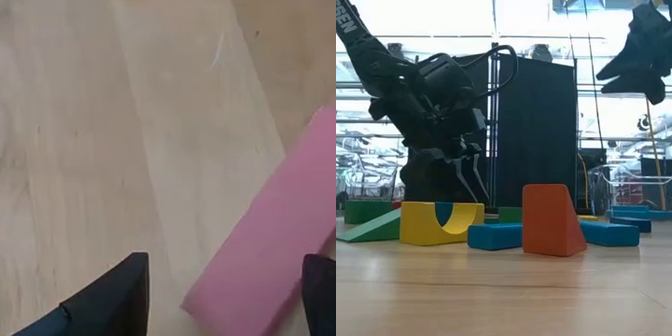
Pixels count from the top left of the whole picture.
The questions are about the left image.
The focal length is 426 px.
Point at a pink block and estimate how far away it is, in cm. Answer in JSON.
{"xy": [291, 223], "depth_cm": 12.0}
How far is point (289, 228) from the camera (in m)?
0.120
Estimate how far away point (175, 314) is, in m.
0.133
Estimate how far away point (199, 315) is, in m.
0.120
